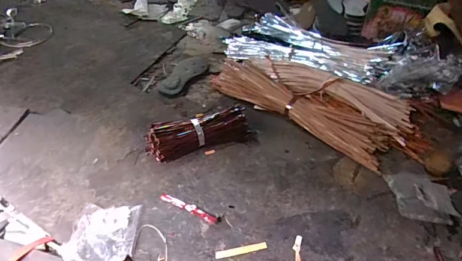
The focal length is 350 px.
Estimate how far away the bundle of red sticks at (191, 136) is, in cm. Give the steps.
Edge pixels: (147, 147), (248, 124)
Actual span ≈ 25.5 cm
Apparent span = √((248 − 147)² + (147 − 124)²) = 104 px
Distance from the camera = focal length × actual span ÷ apparent span = 350 × 25.5 ÷ 104 = 85.8 cm
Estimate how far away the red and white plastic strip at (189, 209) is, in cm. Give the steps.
Edge pixels: (162, 194), (218, 222)
Actual span ≈ 13.0 cm
Apparent span = √((218 − 162)² + (222 − 194)²) = 63 px
Distance from the camera = focal length × actual span ÷ apparent span = 350 × 13.0 ÷ 63 = 72.2 cm
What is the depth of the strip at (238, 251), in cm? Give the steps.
Edge pixels: (215, 256), (267, 245)
Actual span ≈ 10.3 cm
Apparent span = √((267 − 215)² + (256 − 245)²) = 53 px
Distance from the camera = focal length × actual span ÷ apparent span = 350 × 10.3 ÷ 53 = 68.0 cm
